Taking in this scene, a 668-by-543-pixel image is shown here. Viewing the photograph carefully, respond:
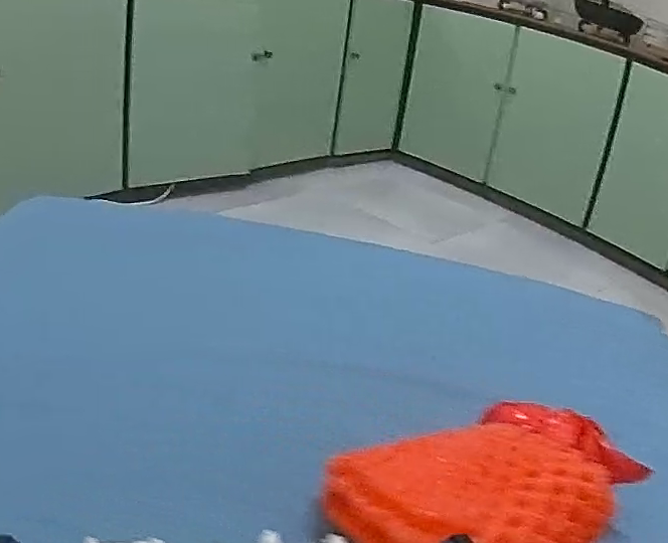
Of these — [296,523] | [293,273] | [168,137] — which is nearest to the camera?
[296,523]

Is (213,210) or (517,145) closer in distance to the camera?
(213,210)

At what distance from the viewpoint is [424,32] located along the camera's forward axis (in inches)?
97.67

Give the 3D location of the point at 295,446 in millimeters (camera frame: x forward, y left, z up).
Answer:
(275, 17, -80)

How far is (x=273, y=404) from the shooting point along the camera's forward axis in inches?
11.79

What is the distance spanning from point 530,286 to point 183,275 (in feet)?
0.89

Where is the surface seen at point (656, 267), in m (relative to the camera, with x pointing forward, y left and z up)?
(2.041, -1.175, 0.061)

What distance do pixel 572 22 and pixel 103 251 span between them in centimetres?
267.8

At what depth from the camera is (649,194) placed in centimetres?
200.8

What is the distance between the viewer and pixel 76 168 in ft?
5.32

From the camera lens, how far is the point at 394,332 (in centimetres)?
38.2

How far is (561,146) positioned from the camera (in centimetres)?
220.2

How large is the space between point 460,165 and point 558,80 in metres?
0.57

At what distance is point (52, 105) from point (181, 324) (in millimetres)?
1394

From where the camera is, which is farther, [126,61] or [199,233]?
[126,61]

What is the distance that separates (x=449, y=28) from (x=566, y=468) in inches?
98.36

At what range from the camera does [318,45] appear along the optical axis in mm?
2128

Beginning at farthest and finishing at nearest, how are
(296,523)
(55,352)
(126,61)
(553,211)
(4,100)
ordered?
(553,211) > (126,61) > (4,100) > (55,352) > (296,523)

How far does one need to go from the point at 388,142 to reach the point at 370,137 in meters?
0.13

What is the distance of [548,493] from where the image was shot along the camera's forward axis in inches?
6.67

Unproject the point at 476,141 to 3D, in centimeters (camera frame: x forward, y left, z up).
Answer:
(245.0, -58.4, 54.0)

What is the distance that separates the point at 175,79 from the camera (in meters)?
1.75
